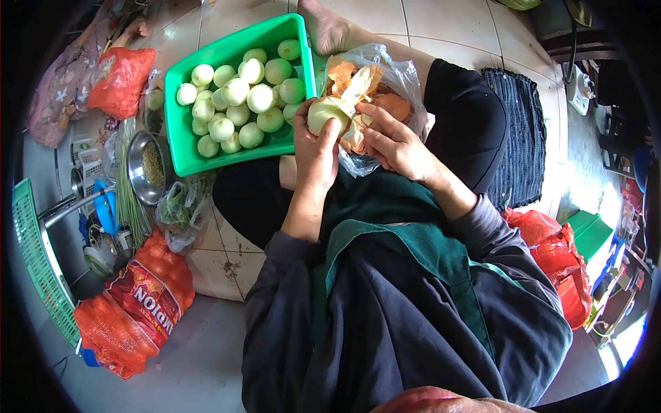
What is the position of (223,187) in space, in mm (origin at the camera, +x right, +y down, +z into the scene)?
(-252, -56, 420)

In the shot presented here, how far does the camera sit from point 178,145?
0.41m

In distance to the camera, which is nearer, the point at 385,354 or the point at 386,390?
the point at 386,390

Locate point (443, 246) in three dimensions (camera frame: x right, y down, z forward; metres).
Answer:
(0.138, 0.044, 0.248)

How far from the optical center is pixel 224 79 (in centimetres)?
39.3

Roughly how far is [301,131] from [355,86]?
100 millimetres

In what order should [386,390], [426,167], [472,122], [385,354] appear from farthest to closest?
1. [472,122]
2. [426,167]
3. [385,354]
4. [386,390]

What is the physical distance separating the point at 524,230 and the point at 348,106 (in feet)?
1.87

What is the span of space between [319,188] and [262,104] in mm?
237

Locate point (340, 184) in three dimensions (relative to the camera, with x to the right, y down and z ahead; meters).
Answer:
(0.007, -0.058, 0.435)

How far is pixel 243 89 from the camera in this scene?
36.0 centimetres

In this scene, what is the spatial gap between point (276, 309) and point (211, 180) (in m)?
0.44

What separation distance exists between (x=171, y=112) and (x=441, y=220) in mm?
657

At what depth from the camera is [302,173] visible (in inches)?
11.37

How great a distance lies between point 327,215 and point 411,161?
226 millimetres

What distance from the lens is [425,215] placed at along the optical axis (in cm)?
36.1

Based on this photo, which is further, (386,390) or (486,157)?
(486,157)

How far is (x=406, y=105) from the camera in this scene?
0.34 metres

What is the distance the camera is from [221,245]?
64.0cm

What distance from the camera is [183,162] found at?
41.7 centimetres

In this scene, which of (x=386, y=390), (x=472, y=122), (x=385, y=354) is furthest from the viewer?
(x=472, y=122)

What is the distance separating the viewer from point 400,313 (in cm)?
16.2
